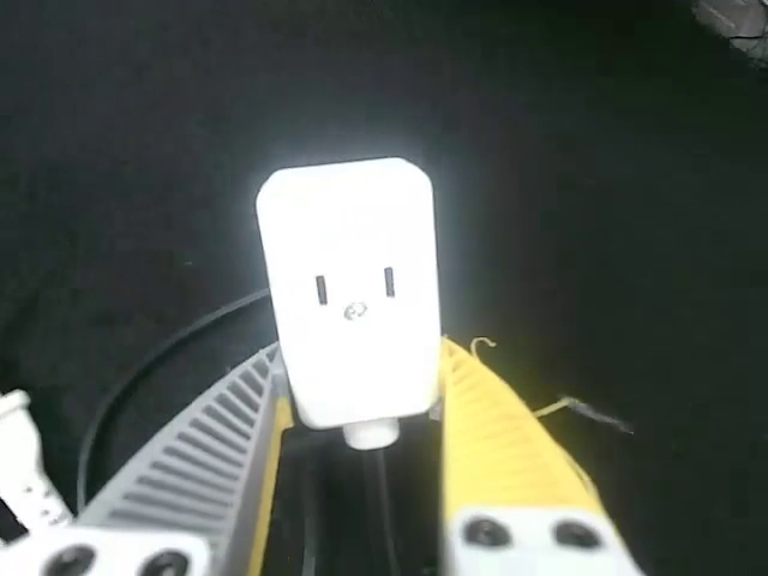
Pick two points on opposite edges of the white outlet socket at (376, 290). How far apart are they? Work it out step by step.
Actual size ≈ 3.4 cm
Edge pixels: (272, 302), (437, 284)
Size in the image = √((437 - 272)² + (302 - 284)²) = 166 px
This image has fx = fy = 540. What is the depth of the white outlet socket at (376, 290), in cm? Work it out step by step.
Depth = focal length · actual size / size in the image = 540 · 3.4 / 166 = 11.1 cm
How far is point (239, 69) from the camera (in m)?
0.175
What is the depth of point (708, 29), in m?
0.209
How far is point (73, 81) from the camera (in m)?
0.166
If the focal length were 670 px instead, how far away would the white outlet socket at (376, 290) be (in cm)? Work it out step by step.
Depth = focal length · actual size / size in the image = 670 · 3.4 / 166 = 13.7 cm
